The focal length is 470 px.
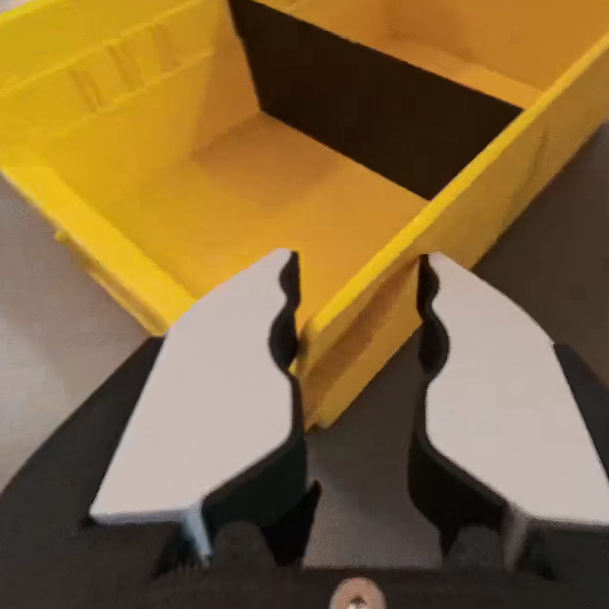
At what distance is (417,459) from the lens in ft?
0.245

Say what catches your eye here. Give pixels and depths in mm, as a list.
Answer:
- black divider [371,97]: 228 mm

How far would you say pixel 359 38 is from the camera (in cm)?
33.1

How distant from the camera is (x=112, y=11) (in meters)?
0.232

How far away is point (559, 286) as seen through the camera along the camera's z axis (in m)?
0.216

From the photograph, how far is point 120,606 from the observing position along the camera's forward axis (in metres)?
0.055

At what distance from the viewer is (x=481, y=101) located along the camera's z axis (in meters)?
0.180

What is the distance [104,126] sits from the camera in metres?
0.258

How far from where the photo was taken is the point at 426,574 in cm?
5.4
